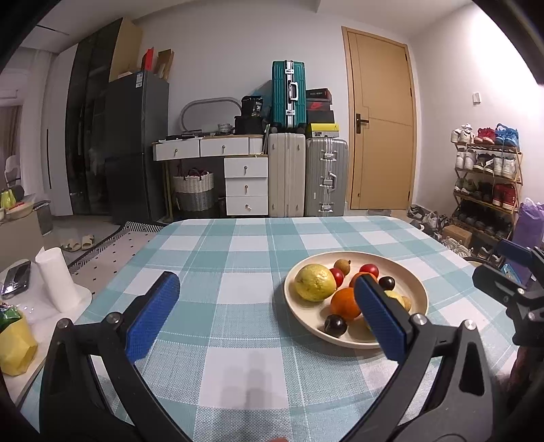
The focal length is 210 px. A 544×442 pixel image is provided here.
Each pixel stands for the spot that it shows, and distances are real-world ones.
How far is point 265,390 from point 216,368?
0.060 meters

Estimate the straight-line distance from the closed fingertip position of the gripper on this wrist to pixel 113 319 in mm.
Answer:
94

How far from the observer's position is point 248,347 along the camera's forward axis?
215 mm

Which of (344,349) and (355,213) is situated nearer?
(344,349)

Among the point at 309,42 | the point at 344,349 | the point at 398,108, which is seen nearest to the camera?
the point at 344,349

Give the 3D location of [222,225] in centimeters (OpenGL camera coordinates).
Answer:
(-13.0, -3.4, -61.2)

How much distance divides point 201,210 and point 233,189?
1.357ft

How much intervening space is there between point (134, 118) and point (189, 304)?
89.85 inches

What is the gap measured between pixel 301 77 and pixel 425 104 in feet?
6.502

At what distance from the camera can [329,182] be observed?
76.82 inches

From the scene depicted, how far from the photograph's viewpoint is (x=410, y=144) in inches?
93.01

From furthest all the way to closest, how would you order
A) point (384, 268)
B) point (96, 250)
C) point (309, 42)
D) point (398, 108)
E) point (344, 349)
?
point (398, 108), point (309, 42), point (96, 250), point (384, 268), point (344, 349)

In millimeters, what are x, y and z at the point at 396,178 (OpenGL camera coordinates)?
(1833, 499, -2523)

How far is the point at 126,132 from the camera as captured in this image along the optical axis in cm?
182.3

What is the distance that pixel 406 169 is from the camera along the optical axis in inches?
97.41

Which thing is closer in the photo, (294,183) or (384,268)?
(384,268)

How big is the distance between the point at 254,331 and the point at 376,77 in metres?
3.087

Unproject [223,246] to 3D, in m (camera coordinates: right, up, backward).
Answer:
(-0.101, -0.076, -0.482)

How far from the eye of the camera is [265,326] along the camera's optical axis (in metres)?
0.250

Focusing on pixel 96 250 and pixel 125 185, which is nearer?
pixel 96 250

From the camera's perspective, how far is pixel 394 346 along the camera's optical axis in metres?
0.063

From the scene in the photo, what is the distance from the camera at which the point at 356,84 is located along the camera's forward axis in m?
2.133

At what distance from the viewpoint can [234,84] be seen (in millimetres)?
2079

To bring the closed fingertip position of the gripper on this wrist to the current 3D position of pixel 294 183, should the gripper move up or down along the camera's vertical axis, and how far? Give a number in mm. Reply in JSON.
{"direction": "up", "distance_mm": 319}

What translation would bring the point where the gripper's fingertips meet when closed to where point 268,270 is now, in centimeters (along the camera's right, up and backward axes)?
(0.3, -7.2, -25.8)

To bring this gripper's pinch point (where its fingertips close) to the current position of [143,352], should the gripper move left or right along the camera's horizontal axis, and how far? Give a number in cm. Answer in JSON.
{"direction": "left", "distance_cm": 5.3}

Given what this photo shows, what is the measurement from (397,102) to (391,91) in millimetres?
170
